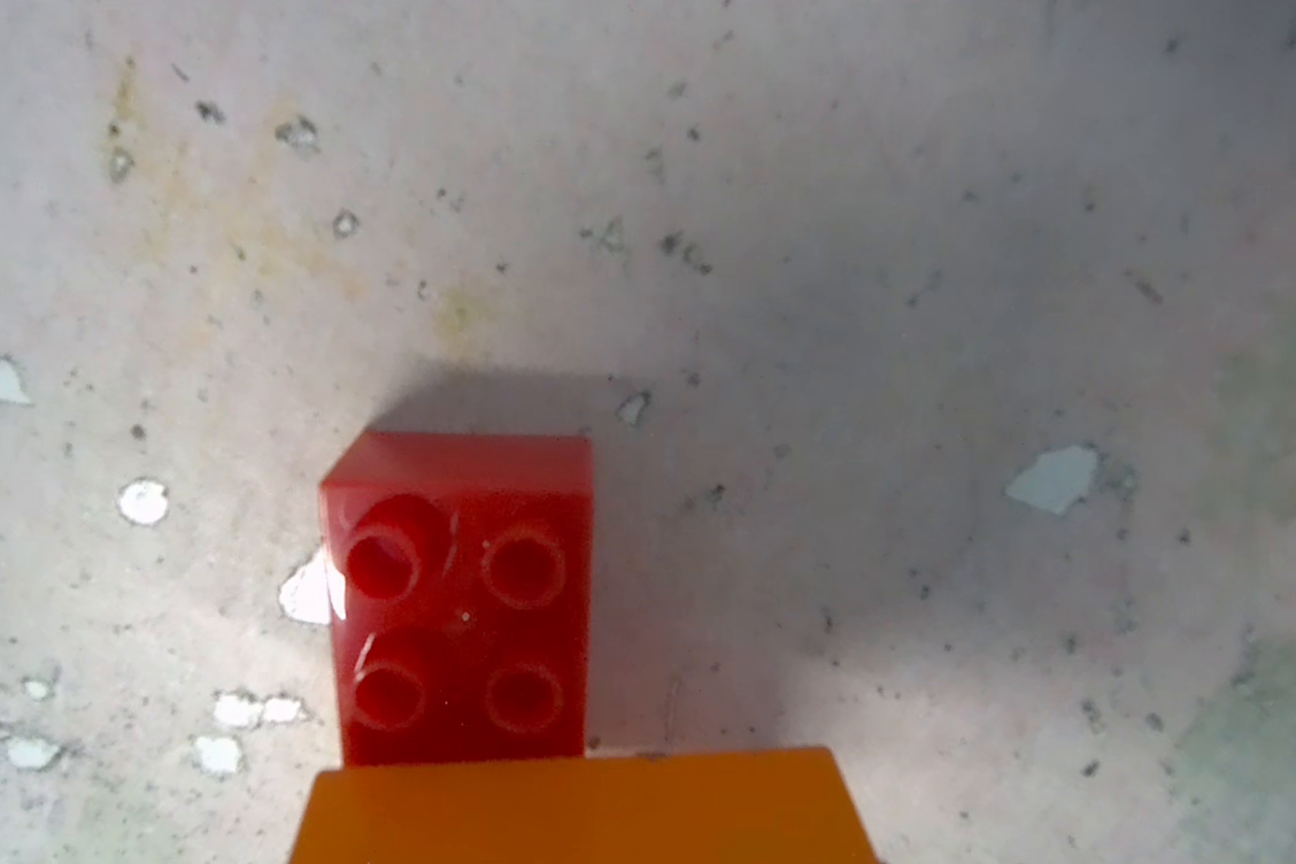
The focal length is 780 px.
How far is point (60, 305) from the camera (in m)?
0.104
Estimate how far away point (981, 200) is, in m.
0.099
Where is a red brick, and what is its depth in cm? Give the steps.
Pixel: (464, 604)
Endpoints: (345, 598), (591, 598)
Apparent size = 591 − 345 = 246 px
Actual size ≈ 2.8 cm
Distance = focal length × actual size ÷ apparent size = 780 × 2.8 ÷ 246 = 8.9 cm
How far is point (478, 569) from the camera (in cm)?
8.8
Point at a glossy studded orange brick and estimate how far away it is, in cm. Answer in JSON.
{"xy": [585, 849], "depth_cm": 8.2}
